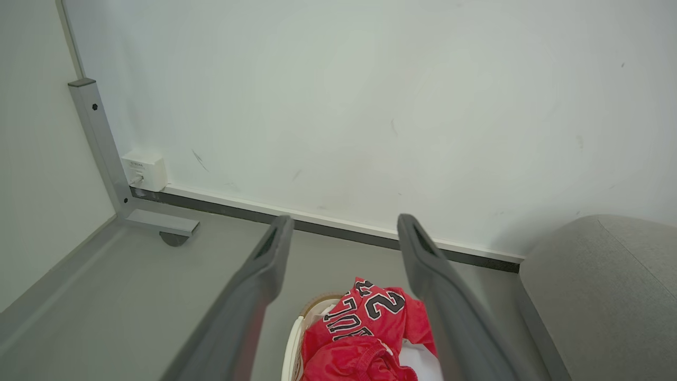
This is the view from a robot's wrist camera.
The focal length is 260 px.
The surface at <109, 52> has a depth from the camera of 21.3 in.
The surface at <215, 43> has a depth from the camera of 20.4 in.
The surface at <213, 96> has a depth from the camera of 22.9 in.
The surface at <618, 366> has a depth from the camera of 15.0 in.
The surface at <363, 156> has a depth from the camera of 25.1 in.
